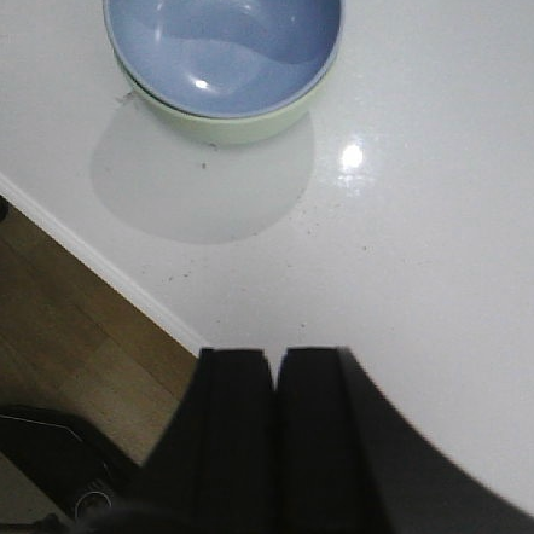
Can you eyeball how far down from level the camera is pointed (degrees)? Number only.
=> 68
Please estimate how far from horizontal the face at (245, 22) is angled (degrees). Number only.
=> 19
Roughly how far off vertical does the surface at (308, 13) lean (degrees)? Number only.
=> 29
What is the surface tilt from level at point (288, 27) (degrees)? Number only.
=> 41
